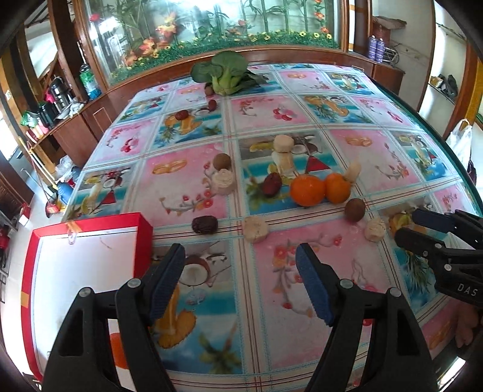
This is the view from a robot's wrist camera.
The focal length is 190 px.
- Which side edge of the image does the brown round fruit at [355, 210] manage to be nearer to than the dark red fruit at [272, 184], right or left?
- Right.
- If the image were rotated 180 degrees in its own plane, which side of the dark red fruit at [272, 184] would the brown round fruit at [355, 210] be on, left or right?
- Left.
